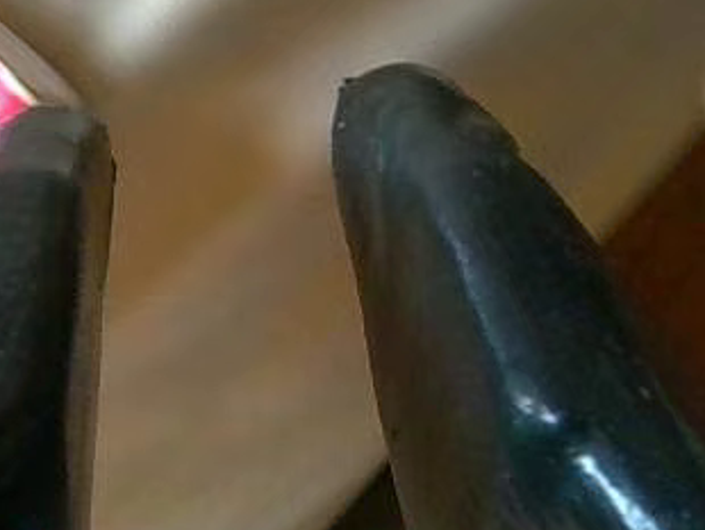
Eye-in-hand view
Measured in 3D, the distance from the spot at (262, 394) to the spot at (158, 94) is 50 millimeters.
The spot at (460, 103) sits 105 millimeters from the camera.
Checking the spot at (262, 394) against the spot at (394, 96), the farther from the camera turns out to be the spot at (262, 394).
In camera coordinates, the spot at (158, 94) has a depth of 119 millimeters.
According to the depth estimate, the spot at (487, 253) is 66 millimeters from the camera.
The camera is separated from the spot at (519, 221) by 68 millimeters.
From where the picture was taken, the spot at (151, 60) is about 118 millimeters away.
